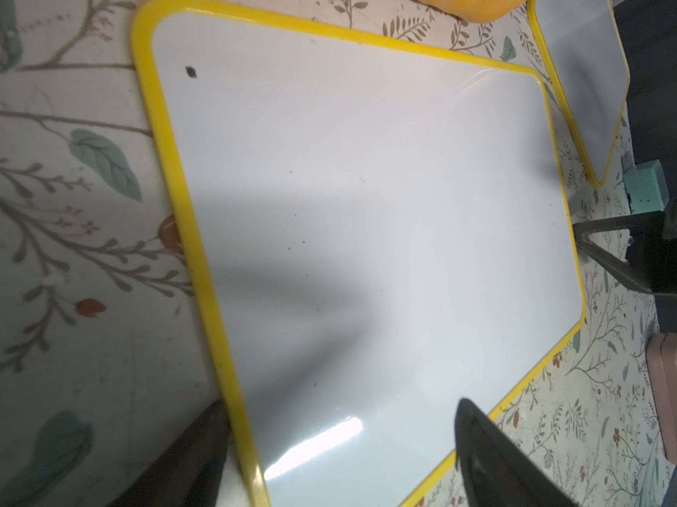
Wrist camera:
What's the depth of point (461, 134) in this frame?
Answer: about 0.185 meters
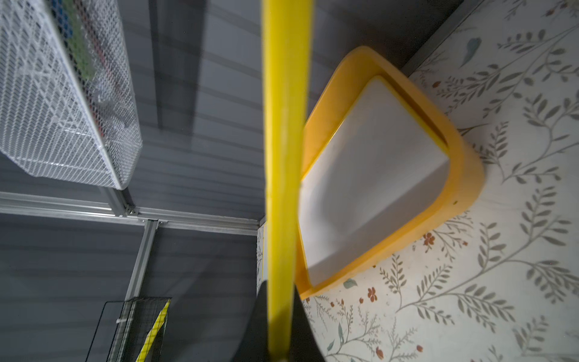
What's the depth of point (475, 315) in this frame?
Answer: about 0.178 meters
